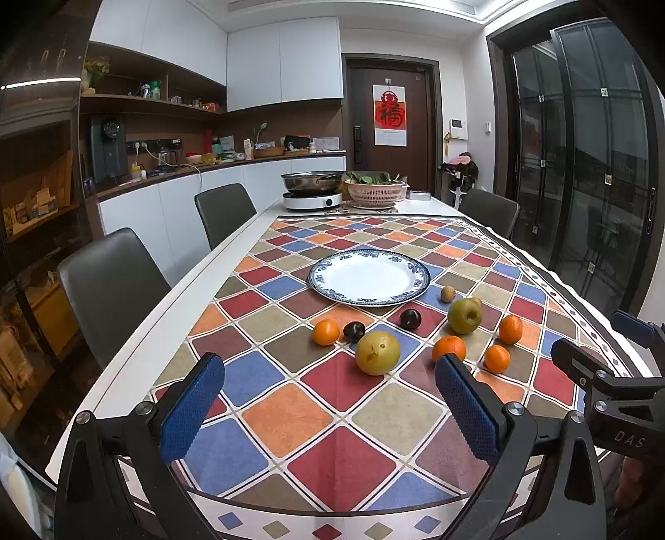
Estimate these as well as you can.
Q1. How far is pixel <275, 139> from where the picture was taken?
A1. 210.4 centimetres

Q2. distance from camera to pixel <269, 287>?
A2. 45.5 centimetres

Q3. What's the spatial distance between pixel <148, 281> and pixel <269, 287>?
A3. 58.6 centimetres

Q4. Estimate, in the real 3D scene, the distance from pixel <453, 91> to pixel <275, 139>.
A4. 185.9 centimetres

